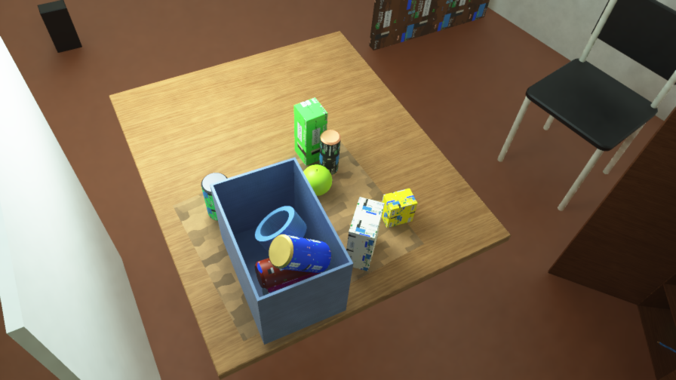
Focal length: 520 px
Does the gap between the lens and the can at [330, 150] exceed 300 centimetres? Answer: No
Does the gap between the lens and the box at [364, 232] exceed 50 centimetres? Answer: Yes
Does the gap between the lens and the spot at [357, 240] exceed 240 centimetres? Answer: No
Does the gap between the lens and the spot at [288, 176] exceed 180 centimetres? Answer: No
